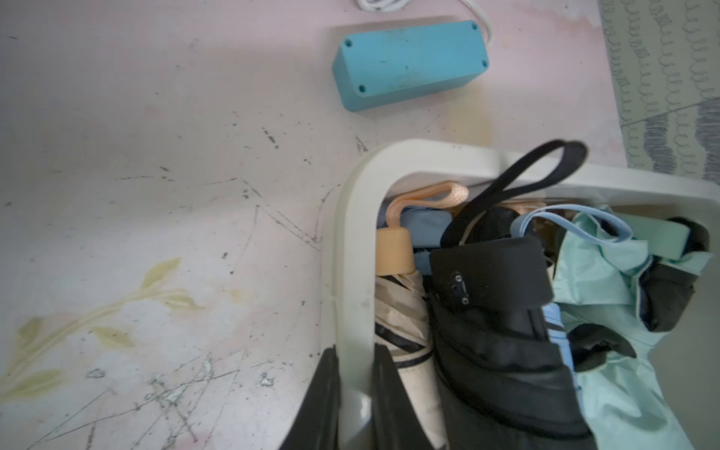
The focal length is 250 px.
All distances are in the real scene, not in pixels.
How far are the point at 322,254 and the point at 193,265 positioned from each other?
0.10m

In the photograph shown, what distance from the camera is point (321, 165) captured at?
228 millimetres

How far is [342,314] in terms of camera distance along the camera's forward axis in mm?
86

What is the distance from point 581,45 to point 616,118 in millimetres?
120

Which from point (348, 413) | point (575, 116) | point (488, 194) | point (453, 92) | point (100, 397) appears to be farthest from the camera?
point (575, 116)

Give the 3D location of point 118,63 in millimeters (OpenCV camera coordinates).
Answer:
(-169, -104, 180)

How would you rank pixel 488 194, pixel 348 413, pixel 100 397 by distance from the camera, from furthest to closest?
pixel 100 397, pixel 488 194, pixel 348 413

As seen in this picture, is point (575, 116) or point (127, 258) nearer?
point (127, 258)

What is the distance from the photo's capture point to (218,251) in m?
0.20

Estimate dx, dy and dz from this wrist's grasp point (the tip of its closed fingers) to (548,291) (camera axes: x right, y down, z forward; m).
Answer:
(0.080, -0.022, 0.009)

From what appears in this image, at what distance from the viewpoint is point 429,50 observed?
0.23 metres

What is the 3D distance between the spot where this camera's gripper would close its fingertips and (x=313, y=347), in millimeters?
140

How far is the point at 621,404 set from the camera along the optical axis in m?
0.17

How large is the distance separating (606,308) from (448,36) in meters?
0.25

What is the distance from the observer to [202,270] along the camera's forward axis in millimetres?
193

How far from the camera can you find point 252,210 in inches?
8.14

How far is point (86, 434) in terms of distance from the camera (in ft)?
0.55

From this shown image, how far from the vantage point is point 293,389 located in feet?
0.70

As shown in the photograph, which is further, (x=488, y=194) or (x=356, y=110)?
(x=356, y=110)

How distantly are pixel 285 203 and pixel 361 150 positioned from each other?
0.09 m

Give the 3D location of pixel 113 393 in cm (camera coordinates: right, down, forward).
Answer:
(-16.5, 11.2, 17.2)

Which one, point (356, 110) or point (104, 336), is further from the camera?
point (356, 110)

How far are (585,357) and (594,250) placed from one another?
7.4cm

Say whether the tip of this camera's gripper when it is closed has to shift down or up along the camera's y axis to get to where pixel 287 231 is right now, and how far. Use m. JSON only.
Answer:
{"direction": "up", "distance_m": 0.041}

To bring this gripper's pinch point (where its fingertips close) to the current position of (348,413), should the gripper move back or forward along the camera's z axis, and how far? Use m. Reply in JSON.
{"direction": "back", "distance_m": 0.017}

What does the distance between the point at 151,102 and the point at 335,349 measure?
211mm

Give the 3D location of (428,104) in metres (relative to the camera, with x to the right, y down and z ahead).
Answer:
(0.079, -0.115, 0.270)
